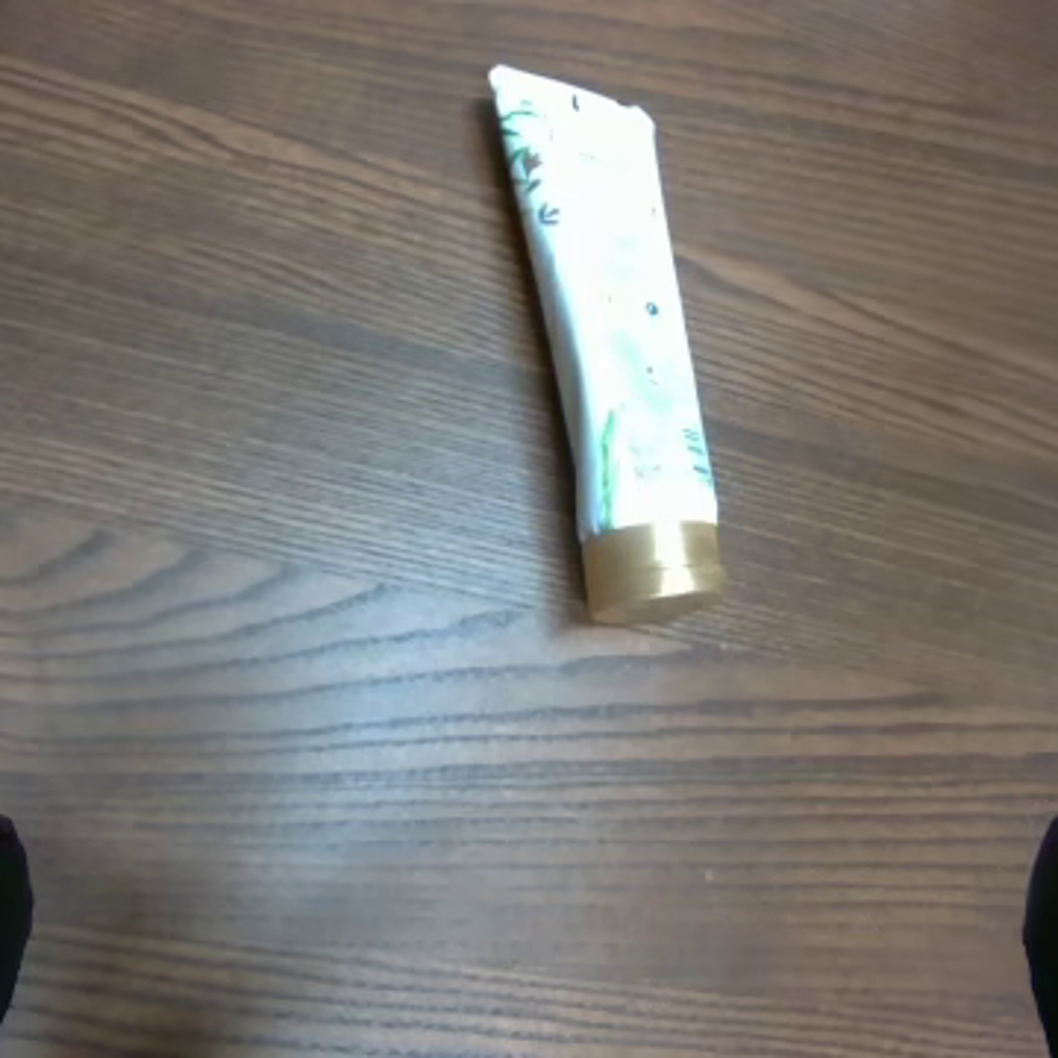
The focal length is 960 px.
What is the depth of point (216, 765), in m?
0.31
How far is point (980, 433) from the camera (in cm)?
41.2
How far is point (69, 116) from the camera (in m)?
0.34
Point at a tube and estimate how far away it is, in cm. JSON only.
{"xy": [577, 136], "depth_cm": 35.7}
